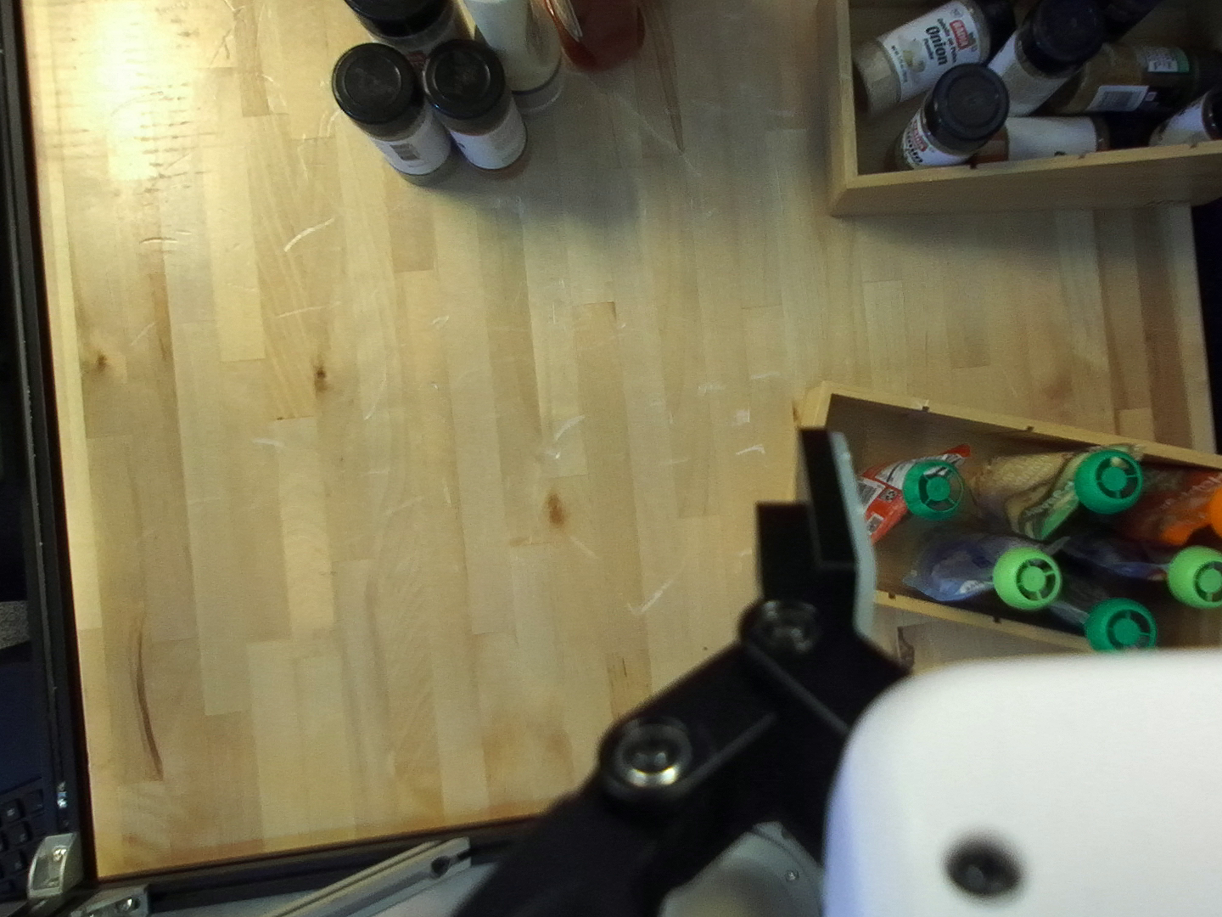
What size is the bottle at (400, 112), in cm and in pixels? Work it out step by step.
Physical size ≈ 8.9 cm
Edges: (345, 52), (446, 163)
Size in the image = √((446 − 345)² + (163 − 52)²) = 150 px
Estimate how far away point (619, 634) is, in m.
0.592
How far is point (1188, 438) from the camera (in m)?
0.628
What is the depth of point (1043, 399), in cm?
61.9
